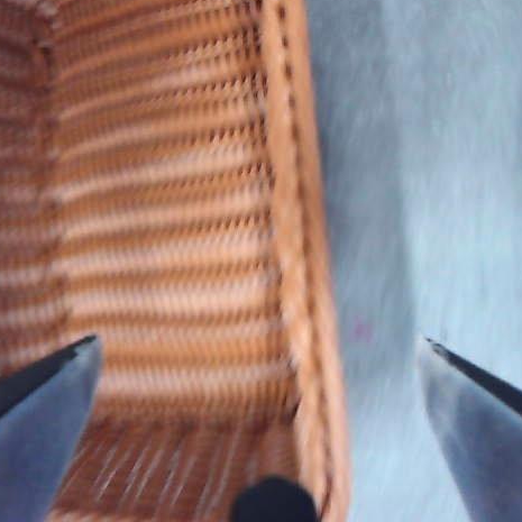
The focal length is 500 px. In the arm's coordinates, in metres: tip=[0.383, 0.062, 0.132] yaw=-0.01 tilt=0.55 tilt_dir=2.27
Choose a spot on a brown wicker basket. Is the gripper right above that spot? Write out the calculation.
Brown wicker basket: at (122, 135)
Going straight down, the gripper lands at: (323, 327)
Gap right in the image: about -0.118 m
Gap up in the image: about 0.091 m
Image right, in the arm's axes = (cos(yaw), sin(yaw)) = (cos(-0.01), sin(-0.01)) = (1.000, -0.010)
Image up, in the arm's axes = (-sin(yaw), cos(yaw)) = (0.010, 1.000)
Move = gap right * image right + gap up * image up = -0.118 * (1.000, -0.010) + 0.091 * (0.010, 1.000) = (-0.117, 0.092) m
Target = tip + move = (0.383, 0.062) + (-0.117, 0.092) = (0.266, 0.154) m
Length of the move = sqrt((-0.117)^2 + 0.092^2) = 0.149 m
Lined up (within 0.02 m)? 0.149 >= 0.02, so no
